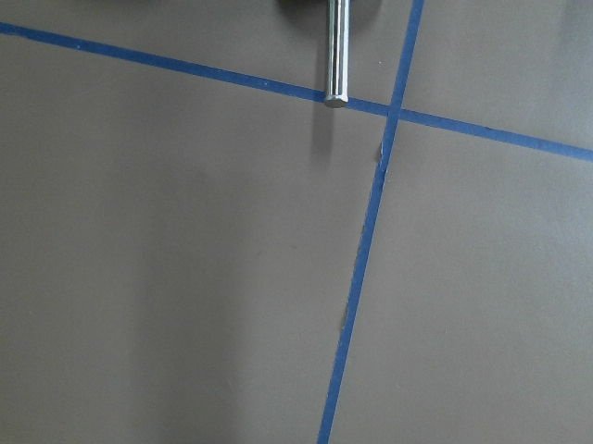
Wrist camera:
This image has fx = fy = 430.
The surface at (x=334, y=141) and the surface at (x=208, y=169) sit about 11.6 cm from each other.
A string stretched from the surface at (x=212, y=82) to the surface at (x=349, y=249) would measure 19.4 cm.
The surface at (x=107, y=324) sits 38.3 cm from the camera.
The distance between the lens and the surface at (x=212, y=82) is 38.3 cm.
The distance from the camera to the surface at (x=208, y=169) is 38.4 cm.
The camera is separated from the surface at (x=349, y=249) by 38.9 cm.
